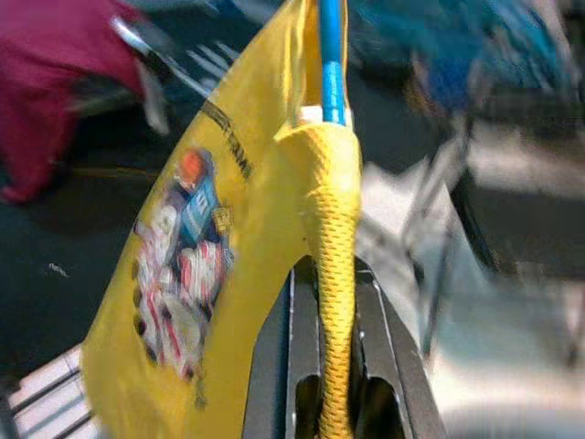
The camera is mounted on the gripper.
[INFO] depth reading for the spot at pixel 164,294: 276 mm
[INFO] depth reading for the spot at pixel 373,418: 69 mm
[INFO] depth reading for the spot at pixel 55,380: 901 mm
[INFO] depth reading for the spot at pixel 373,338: 70 mm
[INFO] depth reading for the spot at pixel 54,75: 1097 mm
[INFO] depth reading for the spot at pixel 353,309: 76 mm
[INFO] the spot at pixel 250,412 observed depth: 62 mm
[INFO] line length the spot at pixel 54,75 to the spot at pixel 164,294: 1139 mm
